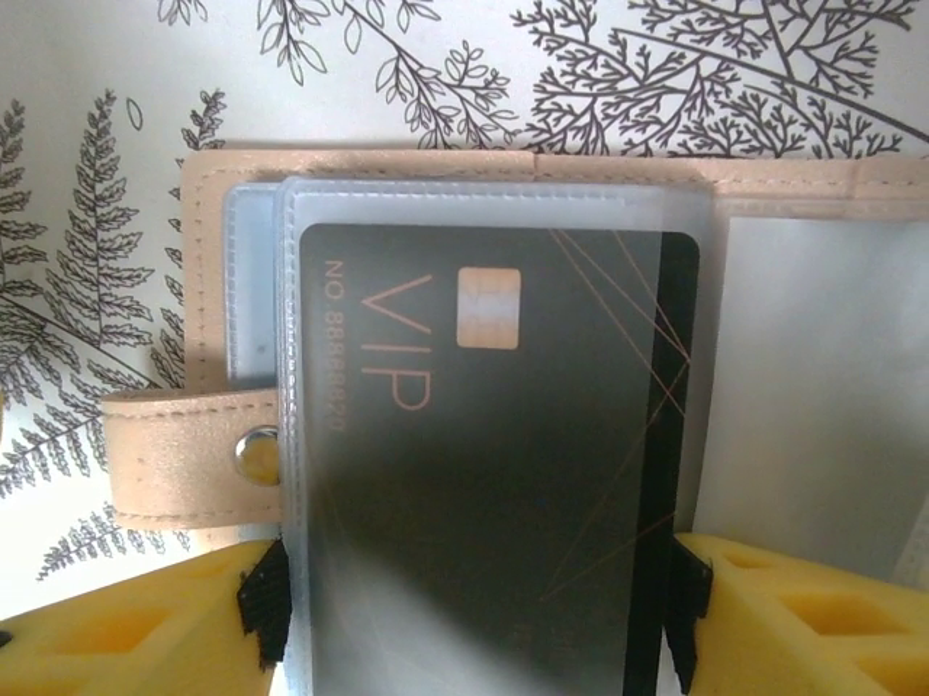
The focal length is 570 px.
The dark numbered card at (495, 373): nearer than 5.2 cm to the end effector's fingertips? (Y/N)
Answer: Y
